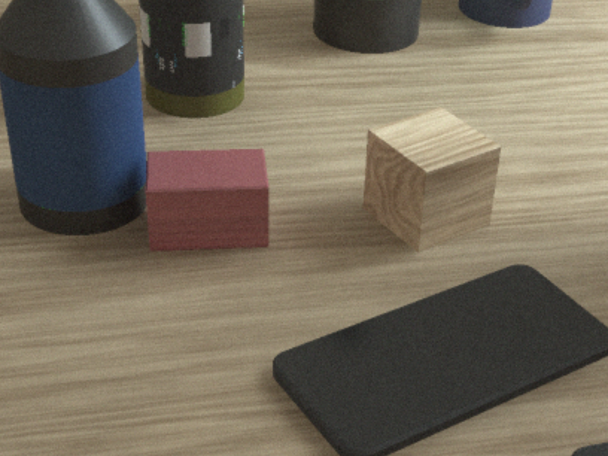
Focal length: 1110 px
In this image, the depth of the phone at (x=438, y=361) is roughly 19.5 inches.
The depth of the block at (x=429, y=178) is 21.8 inches.
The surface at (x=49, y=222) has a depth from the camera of 23.0 inches.
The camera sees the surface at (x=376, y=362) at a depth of 19.5 inches.
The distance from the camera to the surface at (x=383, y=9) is 29.7 inches.
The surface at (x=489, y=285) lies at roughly 21.4 inches from the camera.
